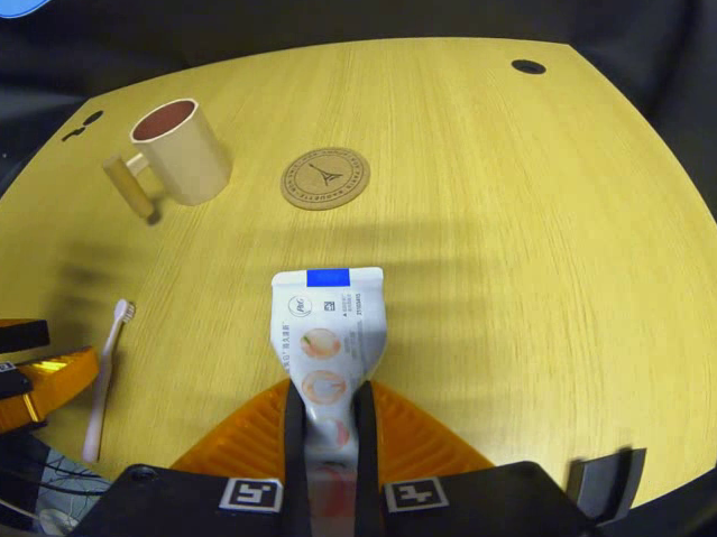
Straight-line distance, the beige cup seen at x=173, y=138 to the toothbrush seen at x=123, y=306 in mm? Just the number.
180
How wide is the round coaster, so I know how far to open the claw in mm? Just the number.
88
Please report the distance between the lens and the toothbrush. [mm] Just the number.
278
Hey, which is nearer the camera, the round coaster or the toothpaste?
toothpaste
